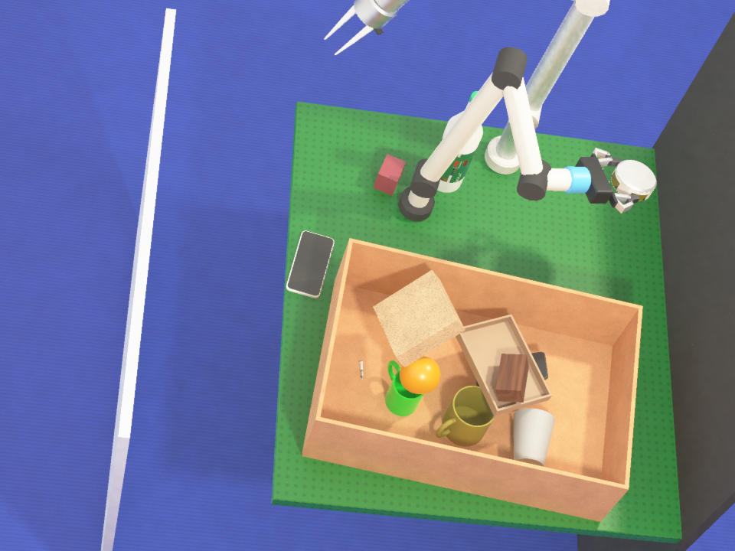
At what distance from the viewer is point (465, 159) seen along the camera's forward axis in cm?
343.4

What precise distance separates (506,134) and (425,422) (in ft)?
2.176

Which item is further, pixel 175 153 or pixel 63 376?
pixel 175 153

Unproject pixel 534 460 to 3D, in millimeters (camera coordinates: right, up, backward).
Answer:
(321, -357, -3191)

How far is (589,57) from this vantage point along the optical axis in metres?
4.674

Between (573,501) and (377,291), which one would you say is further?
(377,291)

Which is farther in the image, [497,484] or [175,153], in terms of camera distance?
[175,153]

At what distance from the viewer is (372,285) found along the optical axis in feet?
11.049

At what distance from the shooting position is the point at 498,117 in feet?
14.800

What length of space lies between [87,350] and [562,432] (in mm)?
1241

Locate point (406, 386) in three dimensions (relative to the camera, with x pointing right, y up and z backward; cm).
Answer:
(7.5, -21.3, -316.3)

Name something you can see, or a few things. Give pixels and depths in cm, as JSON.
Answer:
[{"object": "box", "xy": [418, 318], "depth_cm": 315.3}, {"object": "mug", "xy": [466, 417], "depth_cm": 328.0}]

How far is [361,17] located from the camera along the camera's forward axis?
3.287 m

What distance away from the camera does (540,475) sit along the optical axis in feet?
10.147

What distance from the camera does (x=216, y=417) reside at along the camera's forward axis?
392.2cm

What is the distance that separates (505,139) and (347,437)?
808 mm

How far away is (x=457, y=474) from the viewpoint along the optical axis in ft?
10.321

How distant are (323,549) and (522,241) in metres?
0.876
